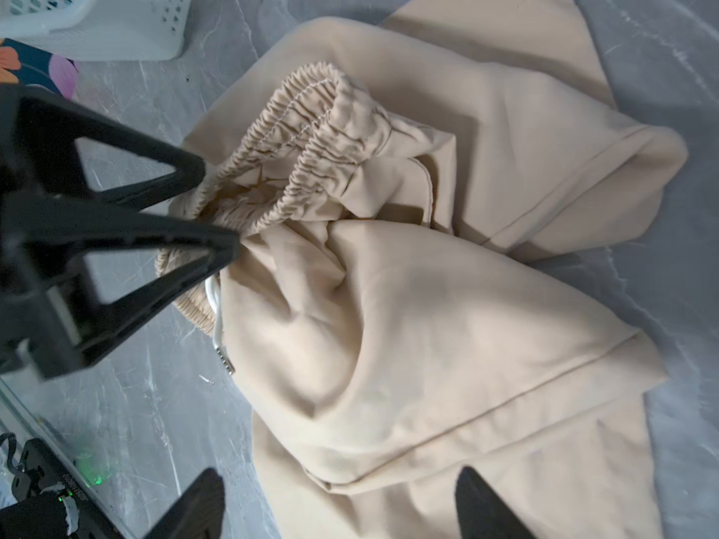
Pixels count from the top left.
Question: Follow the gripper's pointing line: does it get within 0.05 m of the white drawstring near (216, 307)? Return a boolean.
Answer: false

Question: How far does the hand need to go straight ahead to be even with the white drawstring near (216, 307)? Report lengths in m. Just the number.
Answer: 0.118

